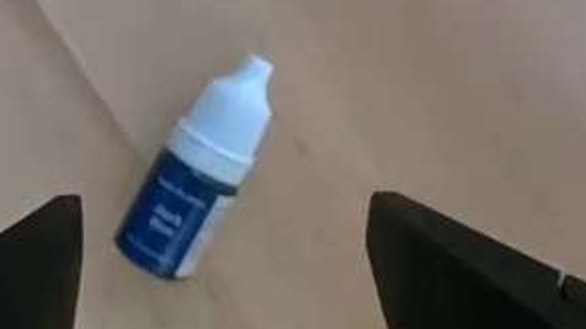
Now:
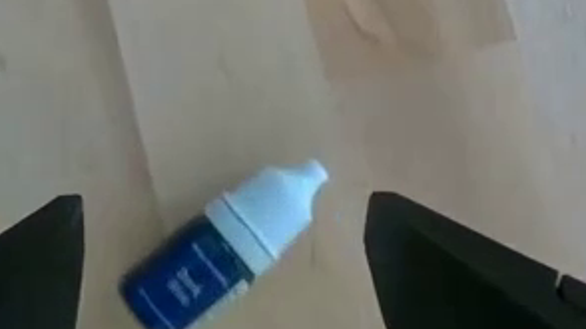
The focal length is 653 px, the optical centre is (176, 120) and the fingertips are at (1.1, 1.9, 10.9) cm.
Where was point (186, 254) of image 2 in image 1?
[157, 192]
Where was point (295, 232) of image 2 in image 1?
[261, 129]
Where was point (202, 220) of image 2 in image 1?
[165, 155]
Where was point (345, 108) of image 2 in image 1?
out of view
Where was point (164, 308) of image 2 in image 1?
[154, 245]
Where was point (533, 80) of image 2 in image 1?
out of view
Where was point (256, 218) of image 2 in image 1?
[215, 136]
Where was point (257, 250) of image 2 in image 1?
[225, 164]
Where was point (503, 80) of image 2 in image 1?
out of view
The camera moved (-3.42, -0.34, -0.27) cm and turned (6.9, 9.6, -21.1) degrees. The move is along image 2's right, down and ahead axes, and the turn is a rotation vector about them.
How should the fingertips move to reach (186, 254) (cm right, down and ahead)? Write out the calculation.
In image 1: (157, 192)
Lens distortion: small
Without the rotation = (157, 192) rotated by (-6.9, -9.6, 21.1) degrees = (6, 241)
Parallax in x = 6 − 186 = -180 px
Pixels from centre = 6 − 176 = -170 px
Depth = (focal length × move right − pixels from centre × move ahead) ÷ parallax = (653 × (-3.42) − (-170) × (-0.27)) ÷ (-180) = (-2233.26 − 45.9) ÷ (-180) = -2279.16 ÷ (-180) = 12.7 cm
Right of the camera = (x − centre x) × depth ÷ focal length = (186 − 176) × 12.7 ÷ 653 = 0.2 cm
Down from the camera = (y − centre y) × depth ÷ focal length = (254 − 120) × 12.7 ÷ 653 = 2.6 cm
From the fingertips = (right, down, depth) − fingertips = (0.2, 2.6, 12.7) − (1.1, 1.9, 10.9) = (-0.9, 0.7, 1.8) cm
Between the fingers? maybe
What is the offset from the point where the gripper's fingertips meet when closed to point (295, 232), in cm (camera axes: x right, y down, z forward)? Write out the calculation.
In image 1: (261, 129)
Lens distortion: small
Without the rotation = (261, 129) rotated by (-6.9, -9.6, 21.1) degrees = (130, 216)
Parallax in x = 130 − 295 = -165 px
Pixels from centre = 130 − 176 = -46 px
Depth = (focal length × move right − pixels from centre × move ahead) ÷ parallax = (653 × (-3.42) − (-46) × (-0.27)) ÷ (-165) = (-2233.26 − 12.42) ÷ (-165) = -2245.68 ÷ (-165) = 13.6 cm
Right of the camera = (x − centre x) × depth ÷ focal length = (295 − 176) × 13.6 ÷ 653 = 2.5 cm
Down from the camera = (y − centre y) × depth ÷ focal length = (232 − 120) × 13.6 ÷ 653 = 2.3 cm
From the fingertips = (right, down, depth) − fingertips = (2.5, 2.3, 13.6) − (1.1, 1.9, 10.9) = (1.4, 0.4, 2.7) cm
Between the fingers? no
